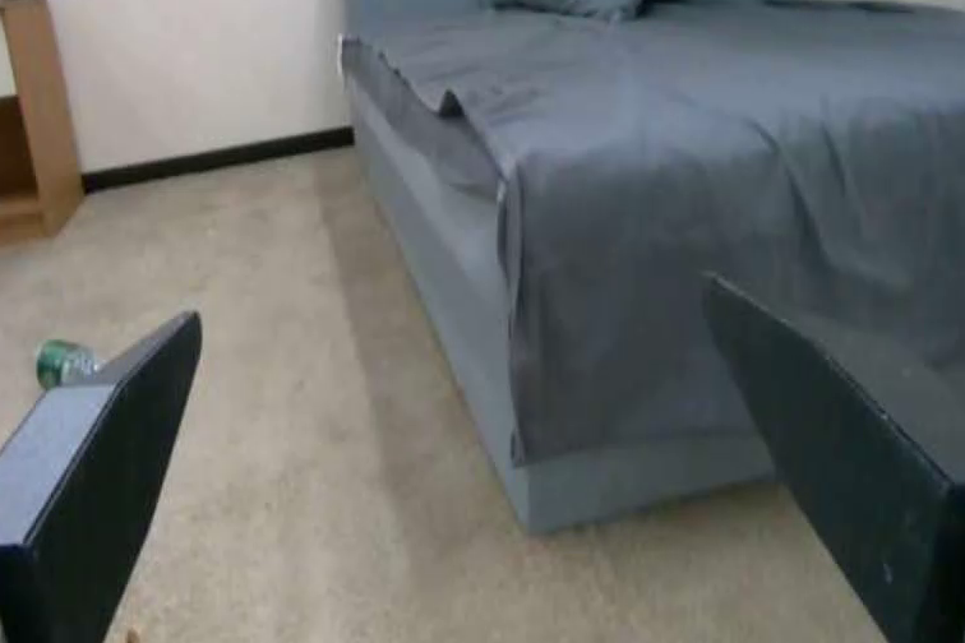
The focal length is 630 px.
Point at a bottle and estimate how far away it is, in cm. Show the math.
Position in the image: (63, 361)
Opposite edges: (36, 368), (93, 353)
Span in pixels = √((93 − 36)² + (368 − 353)²) = 59 px
True span ≈ 8.3 cm
Distance = focal length × true span ÷ span in pixels = 630 × 8.3 ÷ 59 = 88.6 cm
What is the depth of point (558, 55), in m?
0.87
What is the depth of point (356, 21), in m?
1.75
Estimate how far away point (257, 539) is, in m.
0.67
